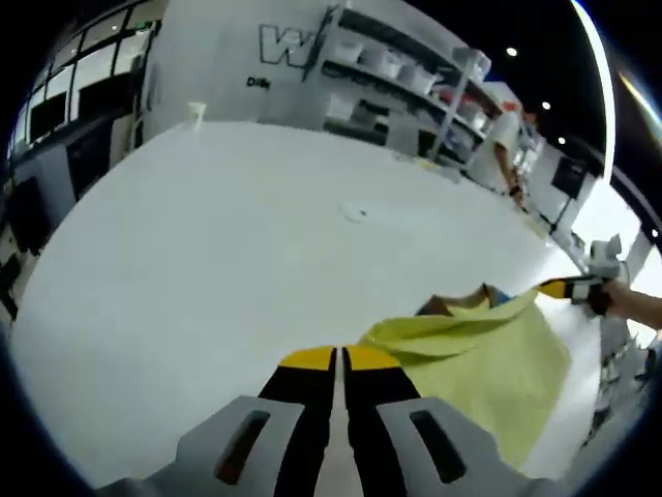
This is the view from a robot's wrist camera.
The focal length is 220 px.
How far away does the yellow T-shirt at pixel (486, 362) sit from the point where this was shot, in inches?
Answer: 6.6 in.
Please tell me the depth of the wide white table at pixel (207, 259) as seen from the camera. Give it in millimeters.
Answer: 185 mm.
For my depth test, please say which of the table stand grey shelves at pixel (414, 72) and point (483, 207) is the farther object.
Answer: The table stand grey shelves at pixel (414, 72).
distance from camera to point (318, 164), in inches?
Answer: 18.0 in.
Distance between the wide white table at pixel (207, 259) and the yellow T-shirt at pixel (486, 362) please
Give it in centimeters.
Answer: 30.1 cm.
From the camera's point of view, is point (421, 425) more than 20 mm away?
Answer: Yep.
